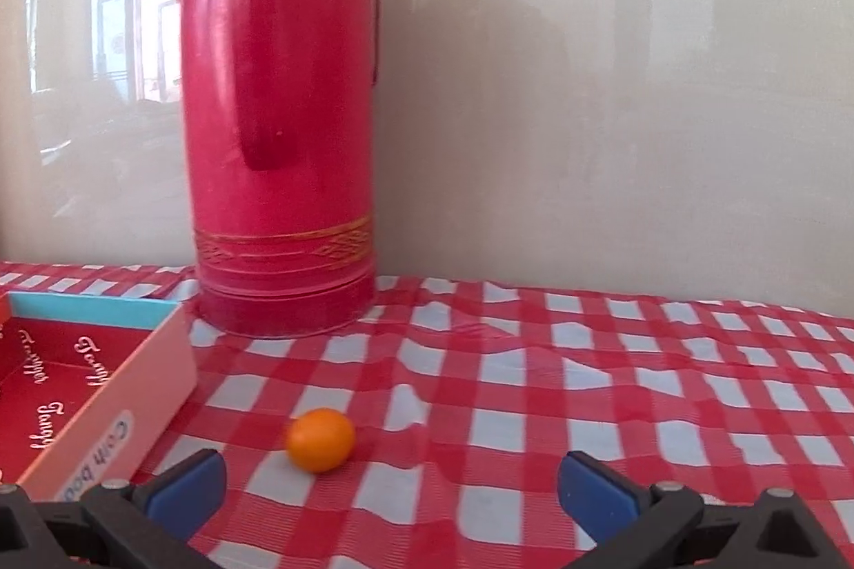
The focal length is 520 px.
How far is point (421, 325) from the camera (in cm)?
38.7
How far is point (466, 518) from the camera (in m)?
0.22
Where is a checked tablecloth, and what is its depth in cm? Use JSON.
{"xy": [648, 418], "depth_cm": 28.2}
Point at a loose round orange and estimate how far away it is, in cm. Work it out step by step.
Location: (321, 438)
Endpoints: (285, 452), (355, 429)
Span in the image = sqrt((355 - 285)^2 + (452 - 429)^2) = 74 px
Actual span: about 3.6 cm
Distance from the camera = focal length * actual span / span in the image = 520 * 3.6 / 74 = 25.3 cm
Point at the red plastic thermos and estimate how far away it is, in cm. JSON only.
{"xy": [283, 142], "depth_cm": 30.5}
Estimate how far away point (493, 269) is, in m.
0.48
